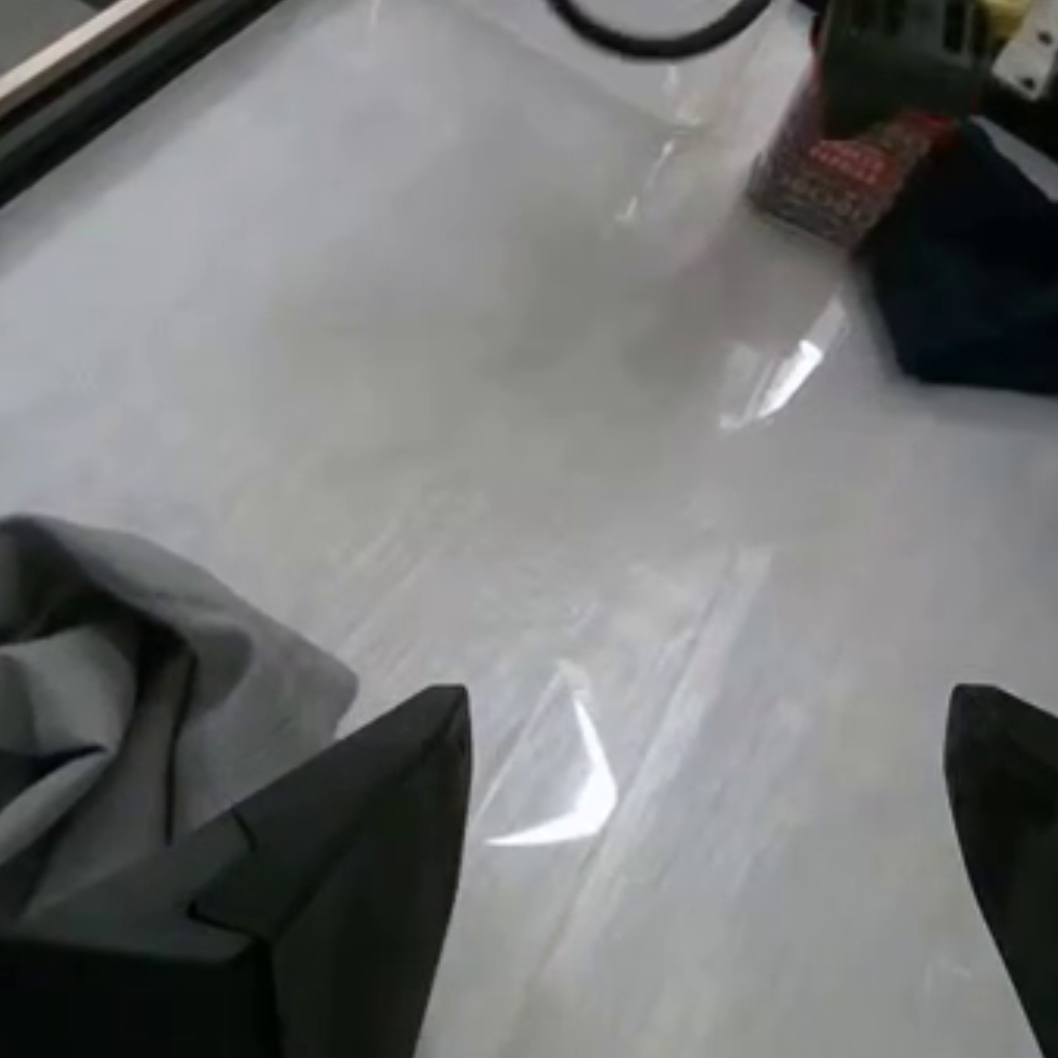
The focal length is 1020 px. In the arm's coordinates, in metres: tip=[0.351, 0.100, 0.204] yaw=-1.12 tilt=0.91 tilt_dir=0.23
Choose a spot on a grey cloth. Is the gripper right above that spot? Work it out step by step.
Grey cloth: pixel (1, 725)
Spot straight below the gripper: (462, 991)
Offset right in the picture ≈ -0.113 m
Offset up in the picture ≈ 0.039 m
Picture right, in the arm's axes = (cos(yaw), sin(yaw)) = (cos(-1.12), sin(-1.12)) = (0.436, -0.900)
Picture up, in the arm's axes = (-sin(yaw), cos(yaw)) = (0.900, 0.436)
Move = offset right × picture right + offset up × picture up = -0.113 × (0.436, -0.900) + 0.039 × (0.900, 0.436) = (-0.014, 0.119) m
New position = tip + move = (0.351, 0.100) + (-0.014, 0.119) = (0.337, 0.219) m
Length of the move = √((-0.014)² + 0.119²) = 0.120 m
Lined up (within 0.02 m)? 0.120 ≥ 0.02, so no
